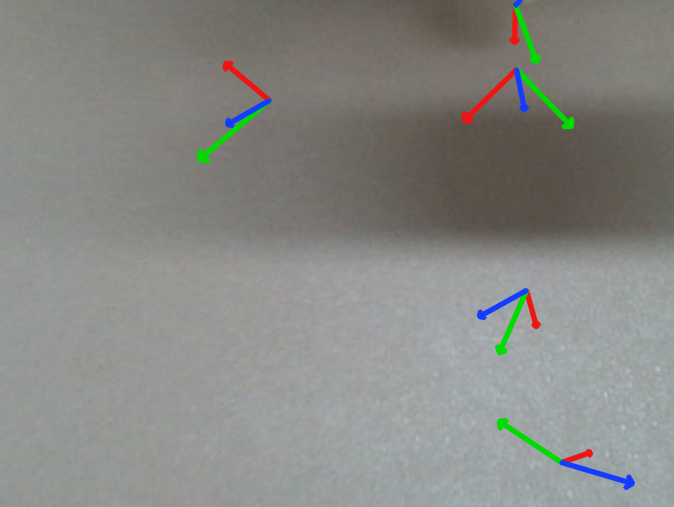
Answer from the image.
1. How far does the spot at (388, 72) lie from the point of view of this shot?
18 cm.
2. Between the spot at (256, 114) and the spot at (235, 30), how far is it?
2 cm.
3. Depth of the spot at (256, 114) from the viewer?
18 cm.
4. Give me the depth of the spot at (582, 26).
17 cm.
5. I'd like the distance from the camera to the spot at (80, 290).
19 cm.
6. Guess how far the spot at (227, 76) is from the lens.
18 cm.
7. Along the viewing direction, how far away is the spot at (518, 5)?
17 cm.
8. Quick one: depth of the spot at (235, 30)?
18 cm.
